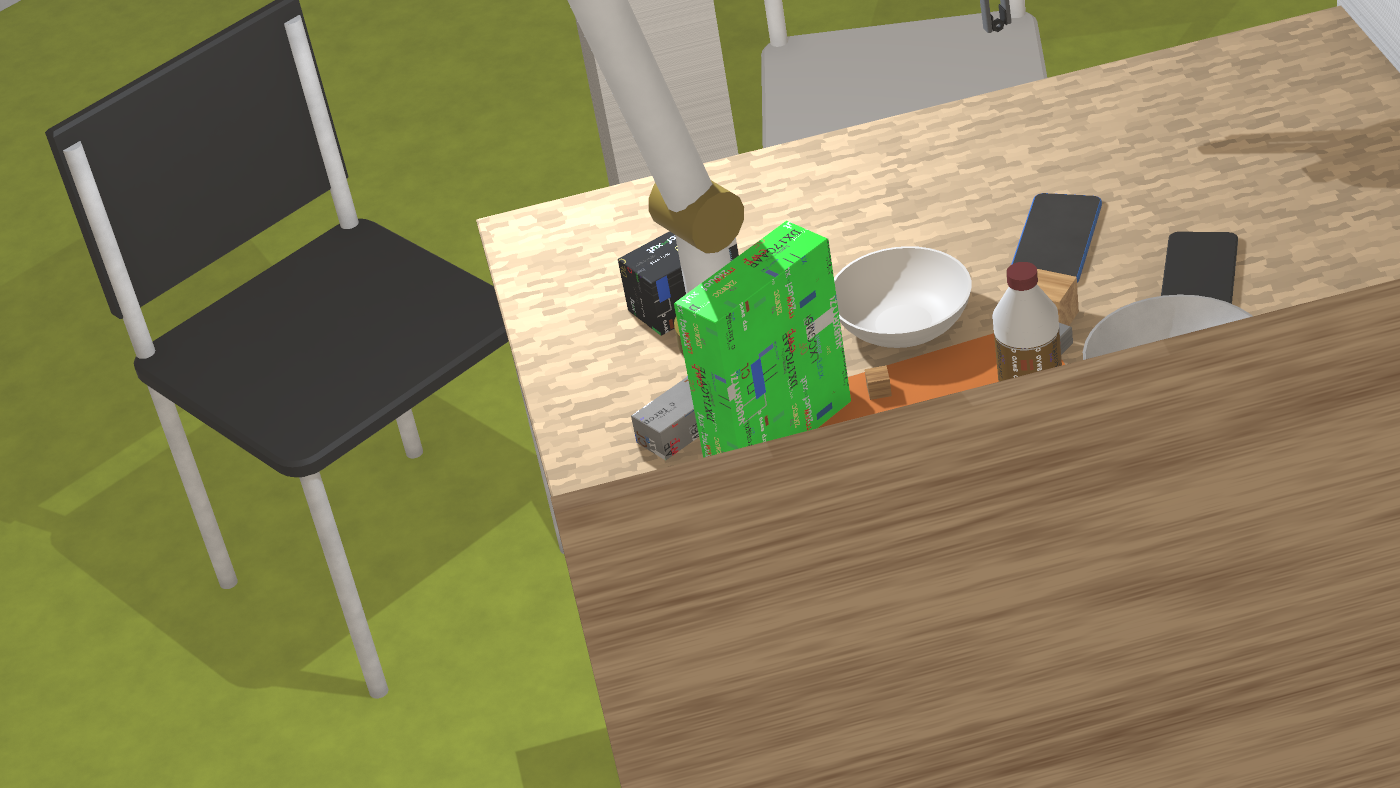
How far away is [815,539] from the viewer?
1.956 meters

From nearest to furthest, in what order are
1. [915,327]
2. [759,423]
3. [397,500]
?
[759,423] → [915,327] → [397,500]

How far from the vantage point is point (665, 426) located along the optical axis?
2589mm

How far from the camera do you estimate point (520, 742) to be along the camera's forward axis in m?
3.585

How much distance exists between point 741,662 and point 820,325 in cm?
60.7

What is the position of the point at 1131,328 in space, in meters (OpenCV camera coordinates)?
(0.447, -0.068, 2.623)

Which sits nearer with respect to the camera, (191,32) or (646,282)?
(646,282)

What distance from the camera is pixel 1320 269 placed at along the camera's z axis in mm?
2693

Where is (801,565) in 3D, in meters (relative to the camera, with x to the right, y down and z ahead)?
(0.079, 0.133, 1.969)

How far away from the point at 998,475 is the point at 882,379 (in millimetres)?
669

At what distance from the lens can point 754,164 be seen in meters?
3.003

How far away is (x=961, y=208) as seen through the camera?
287.3 centimetres

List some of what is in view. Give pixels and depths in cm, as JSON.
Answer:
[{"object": "phone", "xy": [1201, 264], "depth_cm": 271.6}]

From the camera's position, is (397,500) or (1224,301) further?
(397,500)

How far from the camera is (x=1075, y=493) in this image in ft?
6.518

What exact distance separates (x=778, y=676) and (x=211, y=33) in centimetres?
357.3

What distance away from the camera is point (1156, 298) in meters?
2.625

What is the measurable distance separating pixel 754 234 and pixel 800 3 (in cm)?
223.5
